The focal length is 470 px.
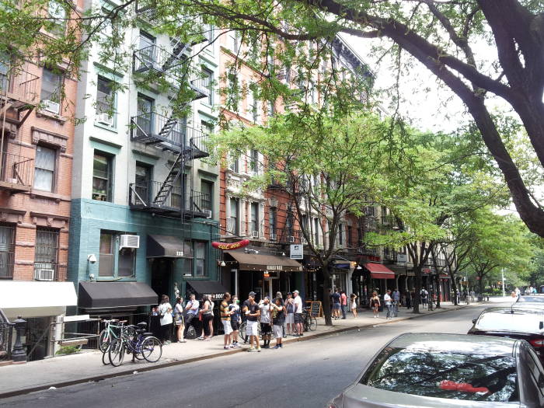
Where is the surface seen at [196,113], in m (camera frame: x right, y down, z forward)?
(-3.80, -4.52, 23.55)

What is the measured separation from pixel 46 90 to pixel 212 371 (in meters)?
12.0

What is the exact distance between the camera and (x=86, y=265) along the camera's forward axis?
17.0 meters

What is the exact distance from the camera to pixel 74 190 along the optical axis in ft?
57.4

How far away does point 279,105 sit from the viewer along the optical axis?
103 feet

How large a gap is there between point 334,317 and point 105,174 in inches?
674

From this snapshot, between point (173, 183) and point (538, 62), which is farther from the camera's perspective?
point (173, 183)

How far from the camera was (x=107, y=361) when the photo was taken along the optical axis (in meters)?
12.8

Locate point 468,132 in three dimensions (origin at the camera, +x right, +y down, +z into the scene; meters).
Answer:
(4.80, -1.75, 11.49)

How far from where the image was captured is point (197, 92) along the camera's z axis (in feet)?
70.4

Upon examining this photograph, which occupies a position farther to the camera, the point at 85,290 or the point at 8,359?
the point at 85,290

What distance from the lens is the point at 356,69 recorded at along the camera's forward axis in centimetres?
1070

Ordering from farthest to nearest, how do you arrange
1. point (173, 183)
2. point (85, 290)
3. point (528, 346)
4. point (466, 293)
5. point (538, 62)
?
1. point (466, 293)
2. point (173, 183)
3. point (85, 290)
4. point (538, 62)
5. point (528, 346)

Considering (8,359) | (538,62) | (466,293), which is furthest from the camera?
(466,293)

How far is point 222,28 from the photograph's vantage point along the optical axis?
9.85m

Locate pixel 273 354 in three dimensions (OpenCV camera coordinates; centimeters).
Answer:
(6, 470, 1465)

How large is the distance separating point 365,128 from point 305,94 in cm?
1014

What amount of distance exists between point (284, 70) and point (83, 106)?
15.3 metres

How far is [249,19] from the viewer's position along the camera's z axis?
8836mm

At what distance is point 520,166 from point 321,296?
17.4 m

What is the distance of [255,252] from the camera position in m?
25.5

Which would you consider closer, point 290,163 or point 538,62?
point 538,62

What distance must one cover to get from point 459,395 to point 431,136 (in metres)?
12.1
